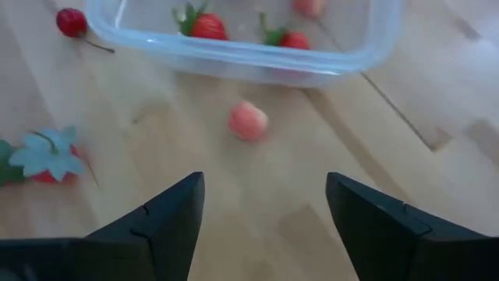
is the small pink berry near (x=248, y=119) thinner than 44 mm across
yes
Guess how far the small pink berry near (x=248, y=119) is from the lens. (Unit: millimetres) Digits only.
165
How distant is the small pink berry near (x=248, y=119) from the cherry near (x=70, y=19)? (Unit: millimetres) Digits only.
177
